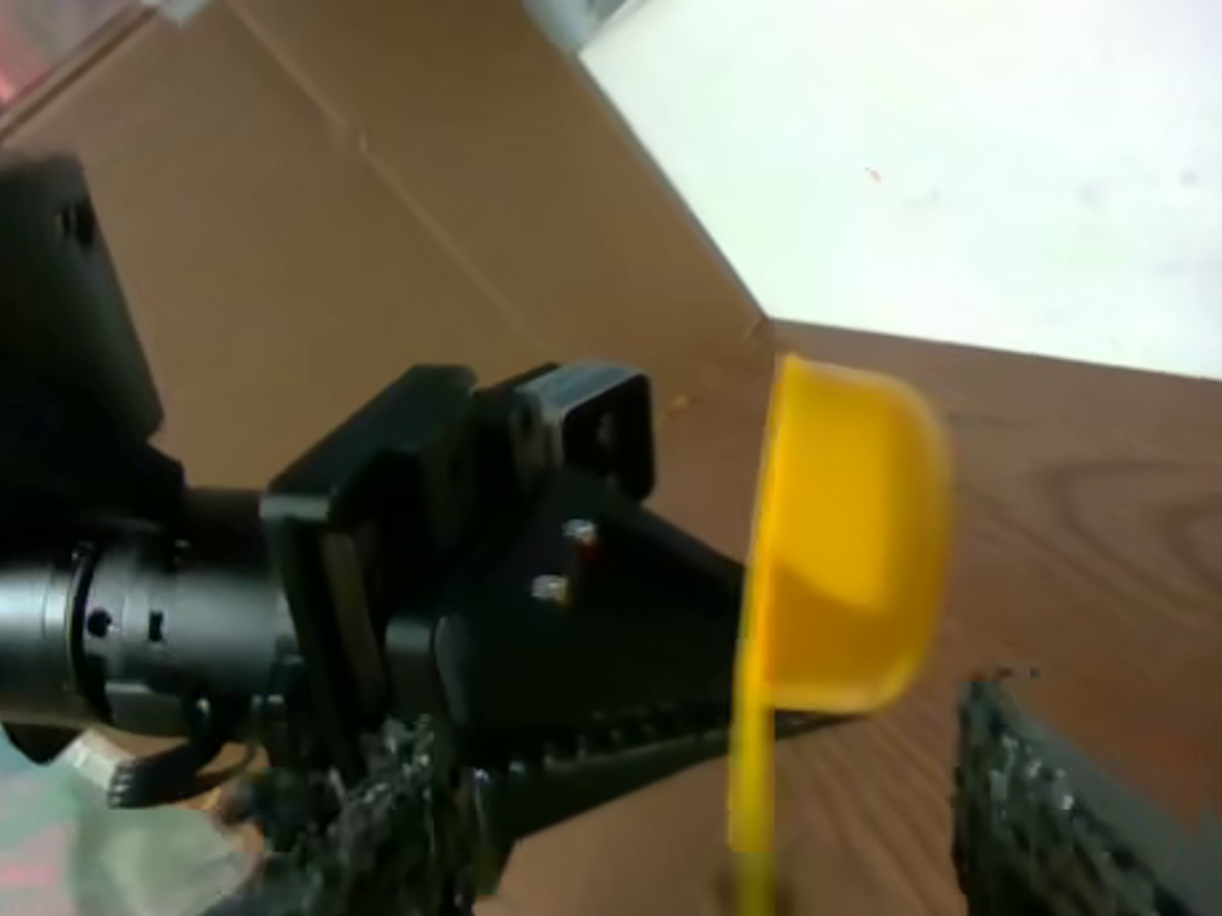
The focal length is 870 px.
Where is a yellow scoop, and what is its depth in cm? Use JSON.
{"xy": [823, 651], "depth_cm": 12.5}
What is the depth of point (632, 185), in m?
0.906
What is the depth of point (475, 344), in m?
0.885
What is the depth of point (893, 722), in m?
0.477
